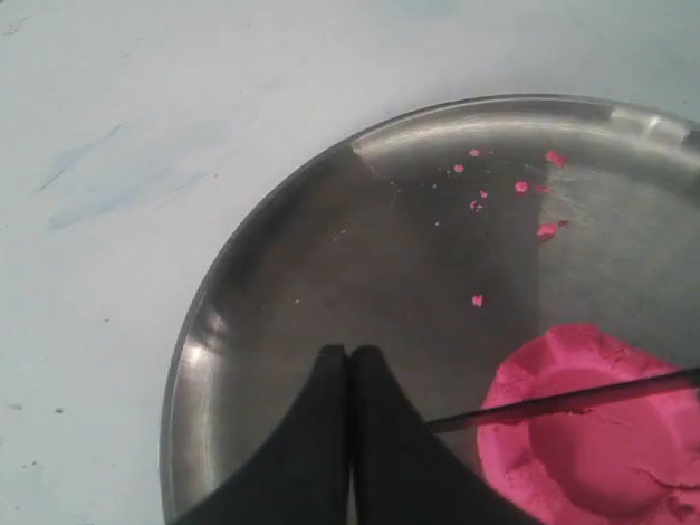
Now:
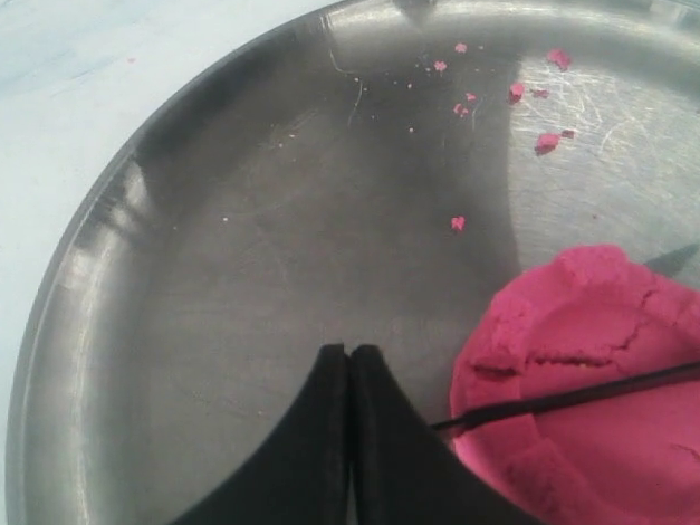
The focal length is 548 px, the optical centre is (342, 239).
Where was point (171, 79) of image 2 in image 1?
[247, 190]
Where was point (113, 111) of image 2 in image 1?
[205, 217]
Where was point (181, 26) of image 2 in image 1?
[252, 145]
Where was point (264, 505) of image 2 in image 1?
on the gripper
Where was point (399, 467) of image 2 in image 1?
on the gripper
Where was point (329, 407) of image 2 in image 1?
on the gripper
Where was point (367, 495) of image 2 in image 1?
on the gripper
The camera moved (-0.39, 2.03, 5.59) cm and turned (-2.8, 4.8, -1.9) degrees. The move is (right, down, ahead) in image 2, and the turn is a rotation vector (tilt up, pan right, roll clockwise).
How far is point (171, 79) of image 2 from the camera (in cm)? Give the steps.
Same point in image 1: (247, 190)
Lens distortion: small
With the camera's turn undone = (247, 190) rotated by (2.8, -4.8, 1.9) degrees = (200, 158)
Shift in y = 158 - 79 = 79 px
Pixels from centre = 158 - 239 = -81 px
Depth = (focal length · move down - pixels from centre · move ahead) / shift = (548 · 2.03 - (-81) · 5.59) / 79 = (1112.44 - (-452.79)) / 79 = 1565.23 / 79 = 19.8 cm
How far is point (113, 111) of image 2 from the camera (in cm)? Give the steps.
Same point in image 1: (205, 217)
Lens distortion: small
With the camera's turn undone = (205, 217) rotated by (2.8, -4.8, 1.9) degrees = (156, 184)
Shift in y = 184 - 111 = 73 px
Pixels from centre = 184 - 239 = -55 px
Depth = (focal length · move down - pixels from centre · move ahead) / shift = (548 · 2.03 - (-55) · 5.59) / 73 = (1112.44 - (-307.45)) / 73 = 1419.89 / 73 = 19.5 cm
